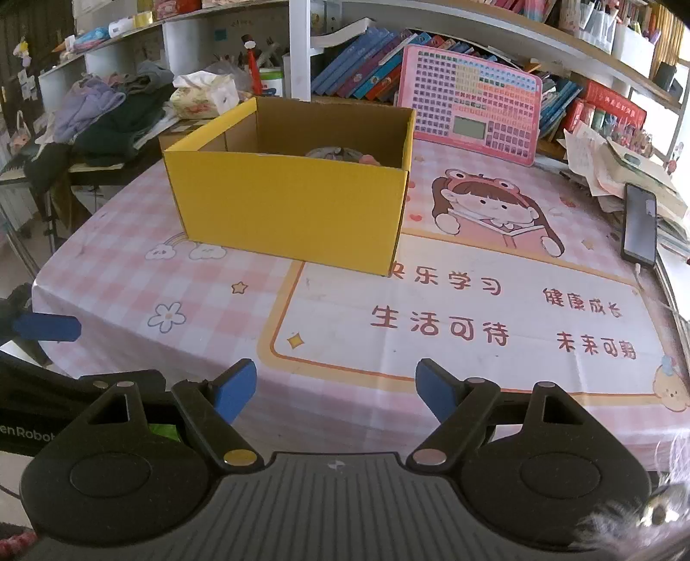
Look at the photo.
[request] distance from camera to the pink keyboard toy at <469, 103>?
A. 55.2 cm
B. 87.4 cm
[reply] A. 55.2 cm
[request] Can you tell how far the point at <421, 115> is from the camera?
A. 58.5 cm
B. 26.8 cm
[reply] A. 58.5 cm
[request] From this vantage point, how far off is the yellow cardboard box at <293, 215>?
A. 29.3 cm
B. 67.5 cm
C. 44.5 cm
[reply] A. 29.3 cm
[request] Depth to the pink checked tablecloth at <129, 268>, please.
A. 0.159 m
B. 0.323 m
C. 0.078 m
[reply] B. 0.323 m
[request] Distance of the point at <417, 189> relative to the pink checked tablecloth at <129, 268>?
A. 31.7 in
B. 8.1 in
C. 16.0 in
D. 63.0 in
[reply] C. 16.0 in
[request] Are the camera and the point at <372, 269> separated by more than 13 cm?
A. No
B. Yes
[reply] B. Yes
